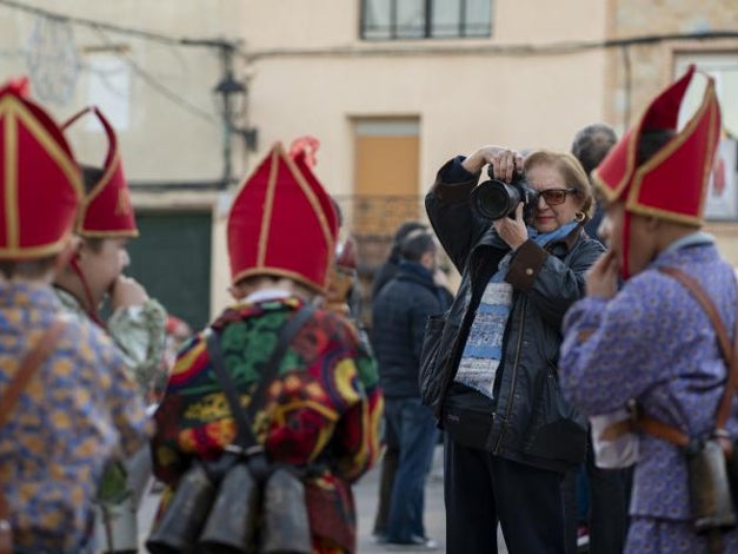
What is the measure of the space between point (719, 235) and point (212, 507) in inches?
755

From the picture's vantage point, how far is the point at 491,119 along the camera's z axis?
2515cm

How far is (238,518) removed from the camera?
5.25 m

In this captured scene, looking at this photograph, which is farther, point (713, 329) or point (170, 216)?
point (170, 216)

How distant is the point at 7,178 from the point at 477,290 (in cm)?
259

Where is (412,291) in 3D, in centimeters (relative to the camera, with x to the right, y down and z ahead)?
(28, 10, 1297)

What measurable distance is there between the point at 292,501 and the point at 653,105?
1.50m

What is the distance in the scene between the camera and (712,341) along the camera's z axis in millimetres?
5452

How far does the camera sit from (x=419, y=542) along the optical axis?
12.8m

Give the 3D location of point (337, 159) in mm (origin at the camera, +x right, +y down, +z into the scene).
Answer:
(-409, -1508, 25594)

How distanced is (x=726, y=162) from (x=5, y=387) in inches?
782

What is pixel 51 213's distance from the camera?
16.7ft

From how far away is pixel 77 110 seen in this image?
26.4 metres

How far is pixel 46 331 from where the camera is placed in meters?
4.95

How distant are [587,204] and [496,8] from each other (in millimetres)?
18027

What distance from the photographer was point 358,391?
18.1 ft

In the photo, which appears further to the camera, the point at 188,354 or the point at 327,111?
the point at 327,111

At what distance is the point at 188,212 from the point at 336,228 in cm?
2052

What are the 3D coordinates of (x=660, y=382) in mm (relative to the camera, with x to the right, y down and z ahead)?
(800, 289, 5445)

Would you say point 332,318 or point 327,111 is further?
point 327,111

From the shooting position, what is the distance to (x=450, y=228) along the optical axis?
7.47m
